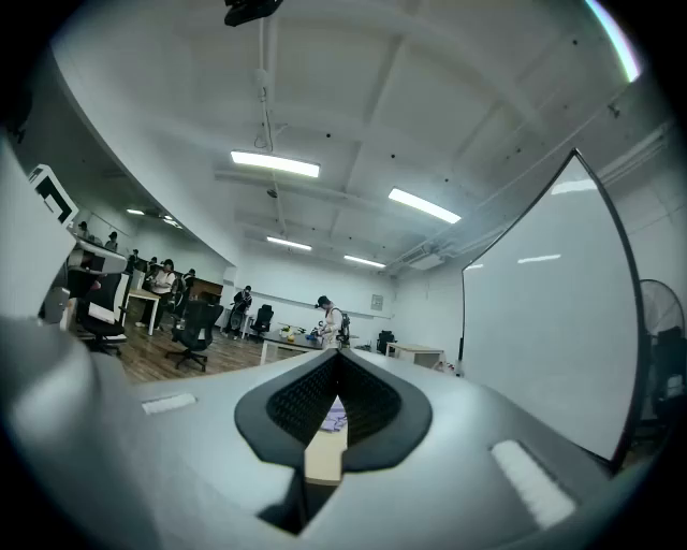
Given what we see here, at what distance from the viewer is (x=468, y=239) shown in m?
2.890

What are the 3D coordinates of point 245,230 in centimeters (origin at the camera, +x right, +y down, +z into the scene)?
(-313.0, -130.4, 482.9)

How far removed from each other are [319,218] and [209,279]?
428.0 centimetres

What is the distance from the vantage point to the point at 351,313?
5482 mm

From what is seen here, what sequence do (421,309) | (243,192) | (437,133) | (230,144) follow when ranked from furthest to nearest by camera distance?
(421,309)
(243,192)
(230,144)
(437,133)

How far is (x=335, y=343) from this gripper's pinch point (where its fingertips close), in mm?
2782

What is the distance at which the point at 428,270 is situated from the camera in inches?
170.26

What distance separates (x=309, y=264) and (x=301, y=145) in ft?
12.462

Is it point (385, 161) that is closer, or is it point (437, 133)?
point (437, 133)

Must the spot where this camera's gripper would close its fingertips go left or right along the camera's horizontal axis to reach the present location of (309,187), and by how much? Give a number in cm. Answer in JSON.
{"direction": "left", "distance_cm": 56.9}

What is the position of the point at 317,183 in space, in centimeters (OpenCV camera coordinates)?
(-45.5, -169.9, 294.0)

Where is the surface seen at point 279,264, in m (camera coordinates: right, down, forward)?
(-2.060, -0.178, 5.305)

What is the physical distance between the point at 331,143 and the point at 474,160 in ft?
7.445

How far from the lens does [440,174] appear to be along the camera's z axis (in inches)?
88.62

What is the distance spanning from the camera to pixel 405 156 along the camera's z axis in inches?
83.82

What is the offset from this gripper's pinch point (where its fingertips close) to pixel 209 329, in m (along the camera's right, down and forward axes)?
(-1.838, 0.784, 1.752)

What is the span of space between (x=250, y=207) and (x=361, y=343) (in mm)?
5375

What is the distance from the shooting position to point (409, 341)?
4.369 m

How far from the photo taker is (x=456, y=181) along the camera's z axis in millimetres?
2250

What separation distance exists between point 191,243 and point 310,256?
4.576m

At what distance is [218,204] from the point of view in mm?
3141

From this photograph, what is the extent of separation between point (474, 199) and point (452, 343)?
2.960 meters

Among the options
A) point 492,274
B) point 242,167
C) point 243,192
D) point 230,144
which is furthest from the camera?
point 243,192

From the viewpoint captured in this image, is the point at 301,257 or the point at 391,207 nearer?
the point at 391,207

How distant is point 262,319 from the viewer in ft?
15.345

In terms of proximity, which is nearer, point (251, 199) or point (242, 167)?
point (242, 167)

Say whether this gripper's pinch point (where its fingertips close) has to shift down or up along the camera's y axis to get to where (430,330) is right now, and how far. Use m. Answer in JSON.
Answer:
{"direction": "down", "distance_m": 1.475}
